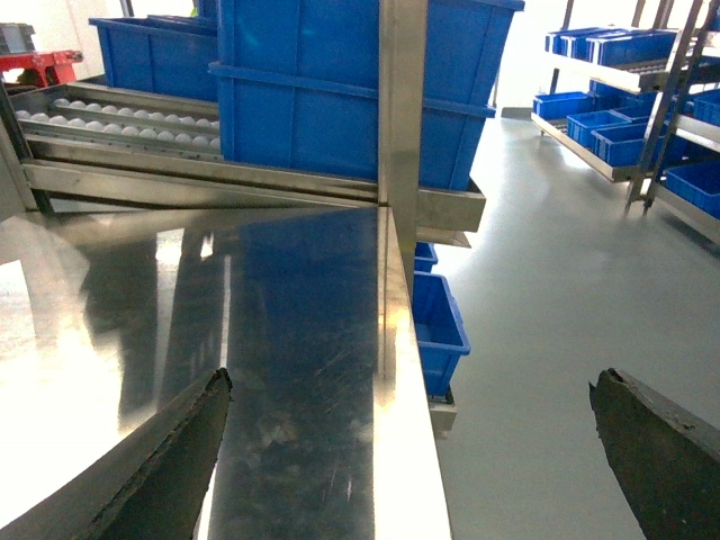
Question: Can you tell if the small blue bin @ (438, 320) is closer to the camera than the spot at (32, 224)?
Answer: No.

